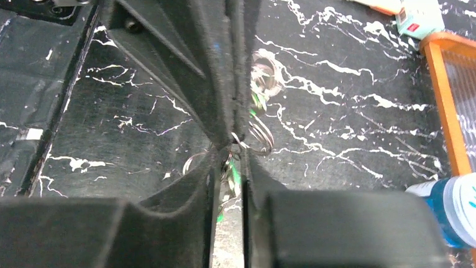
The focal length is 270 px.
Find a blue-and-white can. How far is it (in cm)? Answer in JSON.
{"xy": [465, 199], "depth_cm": 23.0}
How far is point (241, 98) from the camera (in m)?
0.120
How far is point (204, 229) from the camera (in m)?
0.080
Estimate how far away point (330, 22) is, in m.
0.372
